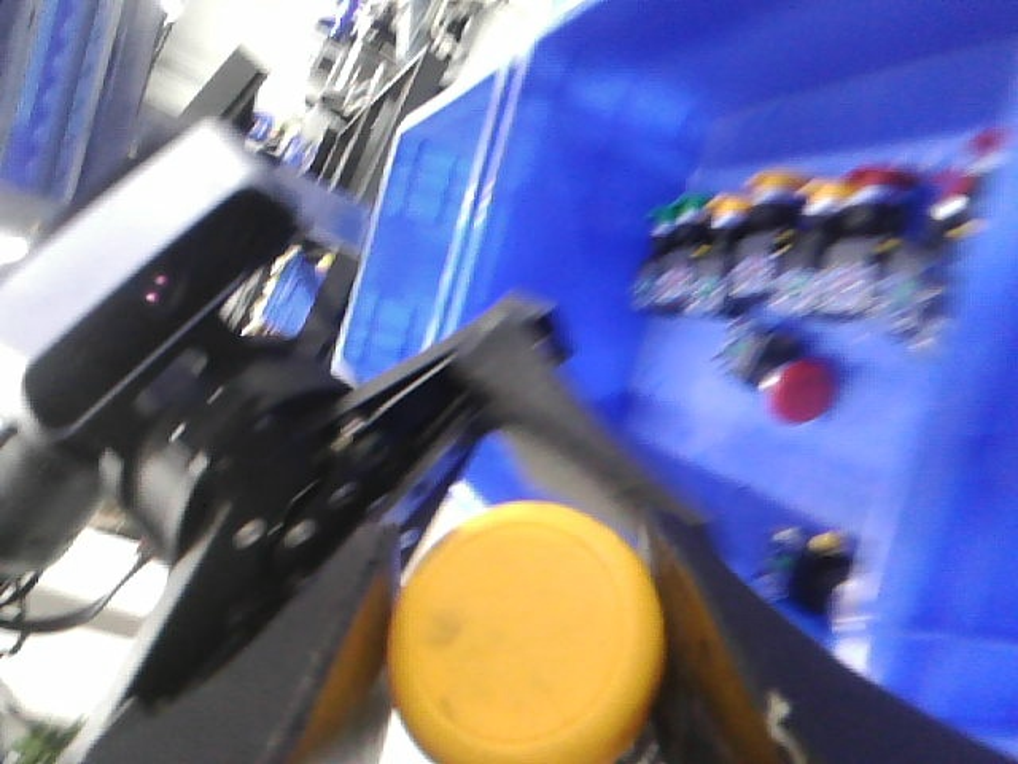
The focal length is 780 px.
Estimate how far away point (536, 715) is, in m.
0.094
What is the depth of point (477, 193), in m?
0.562
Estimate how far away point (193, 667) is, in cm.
16.8
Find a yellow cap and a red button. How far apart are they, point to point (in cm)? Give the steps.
Yellow cap: pixel (528, 629), depth ≈ 9.9 cm
Red button: pixel (800, 389), depth ≈ 40.4 cm
Difference in the image plane ≈ 14.7 cm
Depth difference = 40.4 - 9.9 = 30.5 cm
Distance = sqrt(difference in the image plane^2 + depth difference^2) = sqrt(14.7^2 + 30.5^2) = 33.9 cm
